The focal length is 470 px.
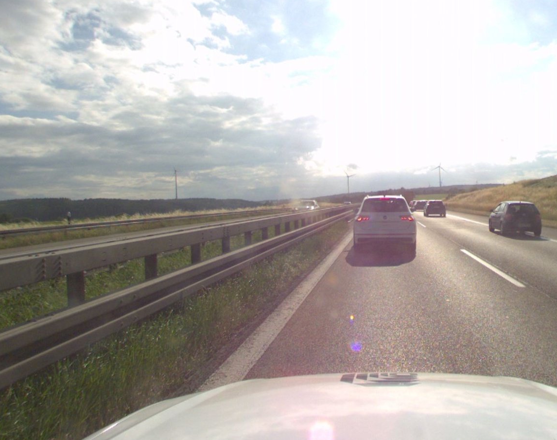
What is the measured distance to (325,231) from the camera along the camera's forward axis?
55.8ft

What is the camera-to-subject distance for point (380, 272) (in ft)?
31.1

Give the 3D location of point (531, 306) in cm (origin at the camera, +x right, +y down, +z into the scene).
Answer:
(352, 120, 606)

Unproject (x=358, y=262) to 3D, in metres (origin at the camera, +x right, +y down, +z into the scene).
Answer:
(2.08, 1.06, 11.83)

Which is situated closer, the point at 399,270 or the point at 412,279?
the point at 412,279

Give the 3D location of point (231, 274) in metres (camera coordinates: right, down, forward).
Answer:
(-0.63, 0.79, 7.31)

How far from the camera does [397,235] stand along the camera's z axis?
12.4 meters

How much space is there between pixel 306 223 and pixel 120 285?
1084 cm

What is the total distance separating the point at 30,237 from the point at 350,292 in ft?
70.9

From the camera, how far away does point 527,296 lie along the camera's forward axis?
6696 mm

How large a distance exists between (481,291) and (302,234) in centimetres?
708

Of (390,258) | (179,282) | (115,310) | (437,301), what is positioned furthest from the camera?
(390,258)

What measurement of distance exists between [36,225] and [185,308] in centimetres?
2256

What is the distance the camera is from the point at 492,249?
516 inches

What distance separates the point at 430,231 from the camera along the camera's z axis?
21257 millimetres

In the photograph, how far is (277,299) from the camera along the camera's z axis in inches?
302

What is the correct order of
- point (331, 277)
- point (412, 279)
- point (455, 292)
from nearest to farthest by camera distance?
1. point (455, 292)
2. point (412, 279)
3. point (331, 277)

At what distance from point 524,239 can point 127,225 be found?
2466 cm

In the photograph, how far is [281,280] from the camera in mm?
8660

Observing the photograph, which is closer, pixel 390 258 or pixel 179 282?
pixel 179 282

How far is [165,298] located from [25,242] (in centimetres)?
2116

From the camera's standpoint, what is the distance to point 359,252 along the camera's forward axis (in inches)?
519

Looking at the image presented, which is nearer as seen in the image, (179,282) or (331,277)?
(179,282)
